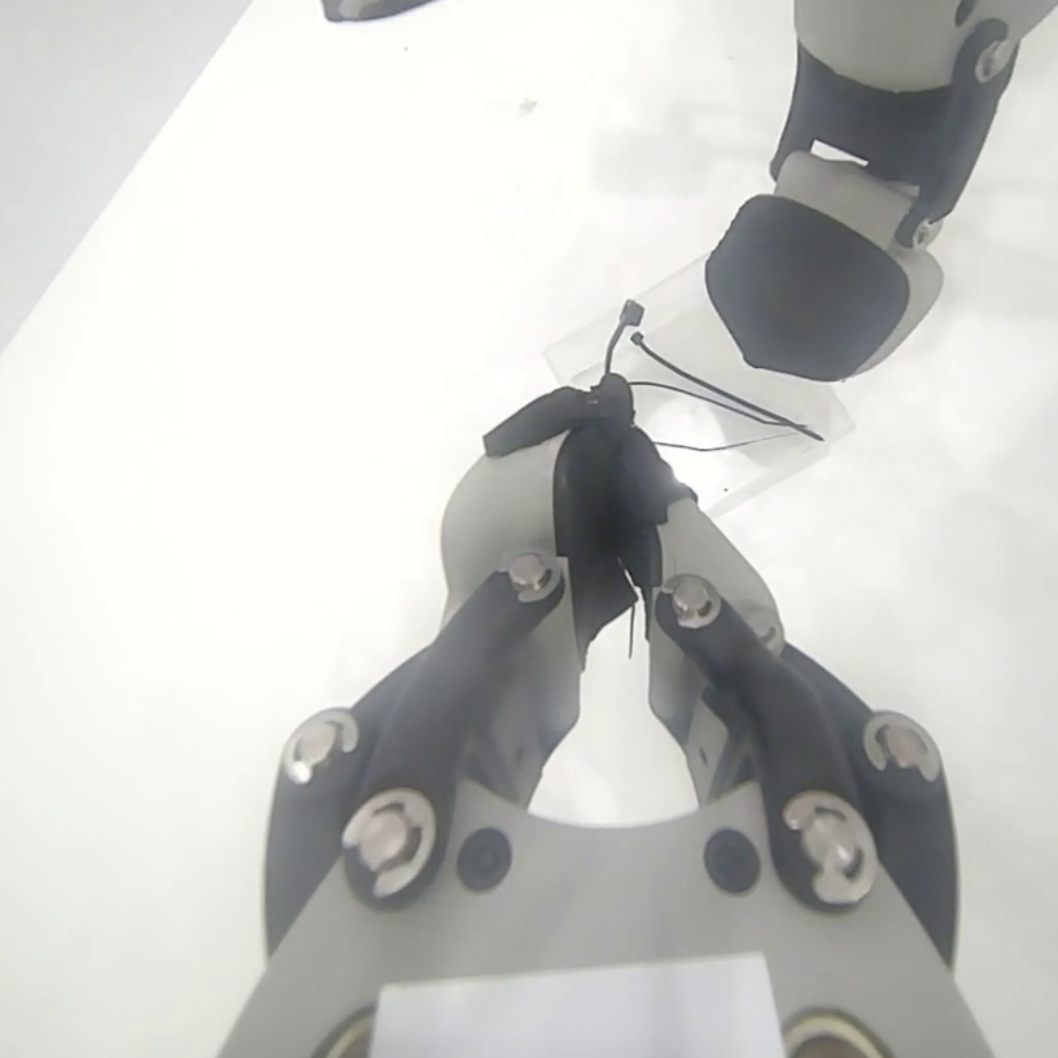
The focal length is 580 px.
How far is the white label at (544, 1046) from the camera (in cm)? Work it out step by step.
Real span: about 3.3 cm
Endpoints: (372, 1046), (782, 1046)
Span in the image = 782 - 372 = 410 px
Depth = focal length * real span / span in the image = 580 * 3.3 / 410 = 4.7 cm
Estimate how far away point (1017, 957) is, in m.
0.224
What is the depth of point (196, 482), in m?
0.296
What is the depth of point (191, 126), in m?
0.324
